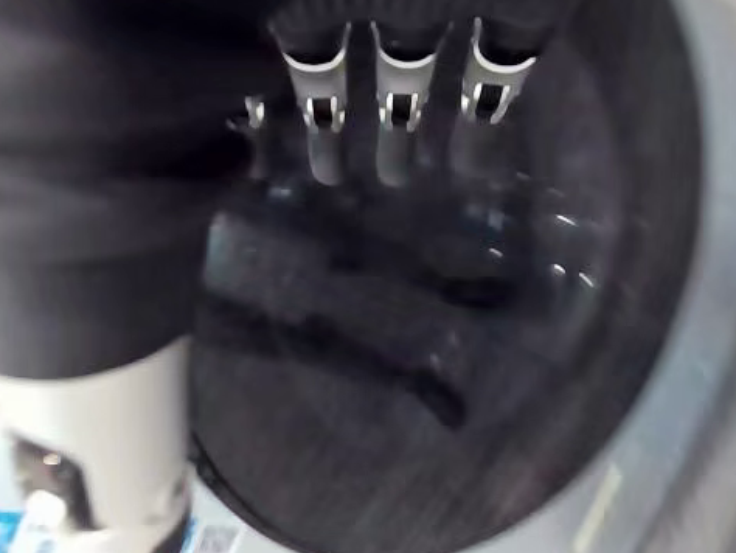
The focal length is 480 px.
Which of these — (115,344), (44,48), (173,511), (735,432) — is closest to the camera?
(44,48)

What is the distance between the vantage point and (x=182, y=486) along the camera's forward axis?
0.098m

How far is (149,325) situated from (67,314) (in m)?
0.012

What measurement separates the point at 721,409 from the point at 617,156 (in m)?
0.320

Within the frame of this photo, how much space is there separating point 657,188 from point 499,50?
0.866 feet

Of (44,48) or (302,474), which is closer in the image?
(44,48)

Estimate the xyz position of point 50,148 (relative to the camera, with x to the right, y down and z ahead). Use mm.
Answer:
(-34, -14, 55)

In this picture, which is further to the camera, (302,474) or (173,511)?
(302,474)

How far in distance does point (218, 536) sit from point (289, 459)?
5.0cm

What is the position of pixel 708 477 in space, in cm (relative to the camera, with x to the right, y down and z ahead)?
(34.2, 20.2, 47.0)

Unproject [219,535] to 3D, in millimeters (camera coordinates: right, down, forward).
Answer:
(-76, 134, 257)

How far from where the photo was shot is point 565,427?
343mm

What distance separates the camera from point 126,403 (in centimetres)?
7.9

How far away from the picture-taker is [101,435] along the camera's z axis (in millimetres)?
80

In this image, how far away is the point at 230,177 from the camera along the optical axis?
2.92 inches

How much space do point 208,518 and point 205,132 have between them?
241 mm

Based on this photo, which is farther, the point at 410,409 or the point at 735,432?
the point at 735,432

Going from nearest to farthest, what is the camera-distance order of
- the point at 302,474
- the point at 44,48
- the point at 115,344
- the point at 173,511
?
the point at 44,48, the point at 115,344, the point at 173,511, the point at 302,474

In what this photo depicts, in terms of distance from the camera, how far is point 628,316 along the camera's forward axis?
34.5cm

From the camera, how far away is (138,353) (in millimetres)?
79

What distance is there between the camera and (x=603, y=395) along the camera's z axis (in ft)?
1.131

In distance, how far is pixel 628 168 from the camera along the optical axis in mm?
320
